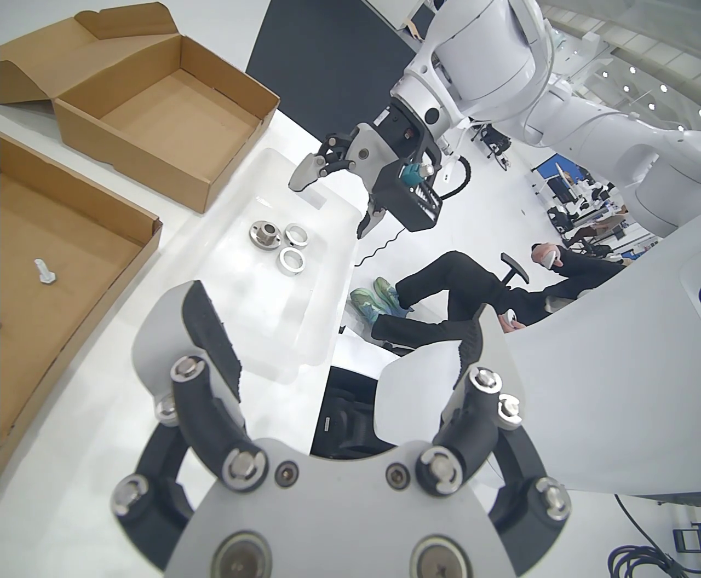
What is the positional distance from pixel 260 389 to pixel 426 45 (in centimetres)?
43.6

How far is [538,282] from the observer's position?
127.05 inches

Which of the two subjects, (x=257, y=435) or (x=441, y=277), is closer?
(x=257, y=435)

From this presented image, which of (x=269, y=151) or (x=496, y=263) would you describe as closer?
(x=269, y=151)

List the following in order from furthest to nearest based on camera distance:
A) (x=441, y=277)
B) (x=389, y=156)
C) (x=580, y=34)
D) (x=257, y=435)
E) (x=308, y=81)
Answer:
(x=580, y=34), (x=441, y=277), (x=308, y=81), (x=257, y=435), (x=389, y=156)

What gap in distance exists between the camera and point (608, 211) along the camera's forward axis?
491.0 cm

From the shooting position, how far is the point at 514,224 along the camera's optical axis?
3.99 m

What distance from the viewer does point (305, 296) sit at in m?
0.45

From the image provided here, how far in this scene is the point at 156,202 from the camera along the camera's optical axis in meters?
0.37

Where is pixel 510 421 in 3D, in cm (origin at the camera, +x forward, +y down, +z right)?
(7.6, 3.8, 5.0)

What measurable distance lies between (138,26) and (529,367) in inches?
34.96

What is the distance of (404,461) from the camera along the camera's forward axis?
61mm

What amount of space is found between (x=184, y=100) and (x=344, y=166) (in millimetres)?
417

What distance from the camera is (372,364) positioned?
0.92 meters

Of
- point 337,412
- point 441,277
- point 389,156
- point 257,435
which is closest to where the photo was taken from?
point 389,156

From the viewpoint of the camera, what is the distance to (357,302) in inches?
54.93

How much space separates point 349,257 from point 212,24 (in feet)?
8.84

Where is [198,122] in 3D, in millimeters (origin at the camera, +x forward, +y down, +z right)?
(474, -320, -269)

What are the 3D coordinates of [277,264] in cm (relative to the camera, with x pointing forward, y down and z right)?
(44.4, -4.7, -10.8)

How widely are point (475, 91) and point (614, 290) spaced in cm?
27.5

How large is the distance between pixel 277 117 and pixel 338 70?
0.53 m

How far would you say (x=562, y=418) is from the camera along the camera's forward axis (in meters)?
0.28

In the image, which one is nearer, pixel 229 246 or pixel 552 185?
pixel 229 246
